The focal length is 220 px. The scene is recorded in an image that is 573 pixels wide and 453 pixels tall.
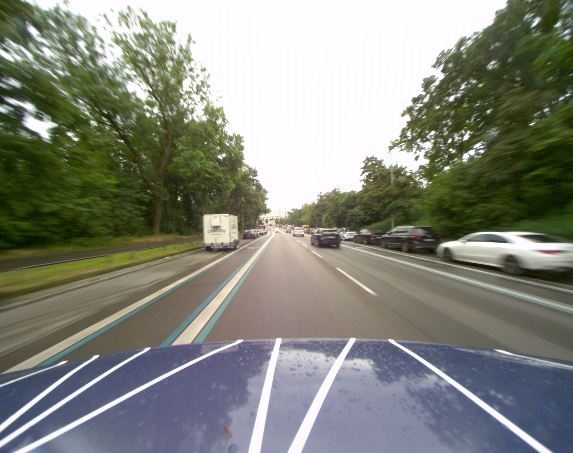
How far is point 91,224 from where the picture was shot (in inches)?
519

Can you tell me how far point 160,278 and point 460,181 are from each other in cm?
1706

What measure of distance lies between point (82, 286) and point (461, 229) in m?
19.1

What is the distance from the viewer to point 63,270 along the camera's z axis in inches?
296

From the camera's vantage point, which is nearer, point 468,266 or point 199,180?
point 468,266

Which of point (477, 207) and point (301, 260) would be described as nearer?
point (301, 260)

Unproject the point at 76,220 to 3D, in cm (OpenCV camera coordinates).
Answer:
(-1264, -34, 1272)

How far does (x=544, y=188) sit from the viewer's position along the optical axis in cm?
1260

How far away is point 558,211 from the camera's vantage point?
11.6 metres

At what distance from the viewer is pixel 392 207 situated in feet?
69.8

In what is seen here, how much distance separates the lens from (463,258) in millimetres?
9234

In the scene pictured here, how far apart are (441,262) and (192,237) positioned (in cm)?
2685

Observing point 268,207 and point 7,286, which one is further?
point 268,207

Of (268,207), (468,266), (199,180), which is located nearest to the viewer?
(468,266)

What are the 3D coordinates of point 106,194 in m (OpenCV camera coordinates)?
(-13.76, -2.40, 16.24)

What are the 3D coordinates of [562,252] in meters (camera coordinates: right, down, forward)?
(7.76, 0.73, 6.45)

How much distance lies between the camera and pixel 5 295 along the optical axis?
15.9 feet

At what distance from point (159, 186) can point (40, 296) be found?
19544 mm

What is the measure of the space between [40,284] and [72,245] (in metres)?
9.15

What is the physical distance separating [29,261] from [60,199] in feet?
11.7

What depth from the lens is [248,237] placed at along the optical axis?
31.4 meters

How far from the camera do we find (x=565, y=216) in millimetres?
11115

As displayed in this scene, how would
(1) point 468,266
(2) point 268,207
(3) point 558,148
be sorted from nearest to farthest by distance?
(1) point 468,266
(3) point 558,148
(2) point 268,207
